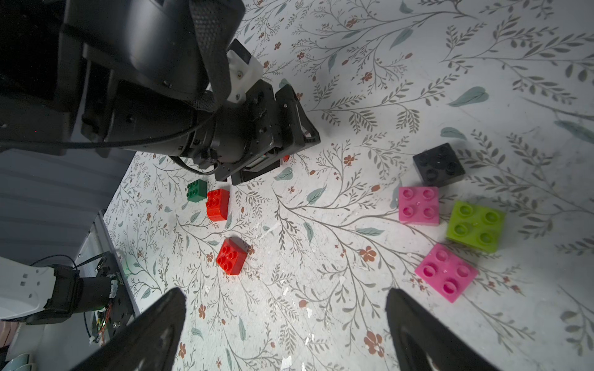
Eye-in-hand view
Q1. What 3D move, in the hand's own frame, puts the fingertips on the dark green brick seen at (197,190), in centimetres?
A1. 17.0cm to the left / 9.7cm down / 27.3cm forward

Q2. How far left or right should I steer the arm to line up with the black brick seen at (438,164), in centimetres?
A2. 14.0cm to the right

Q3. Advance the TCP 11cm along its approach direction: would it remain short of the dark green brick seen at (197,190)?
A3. yes

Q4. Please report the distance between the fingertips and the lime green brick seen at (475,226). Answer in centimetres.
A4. 17.0cm

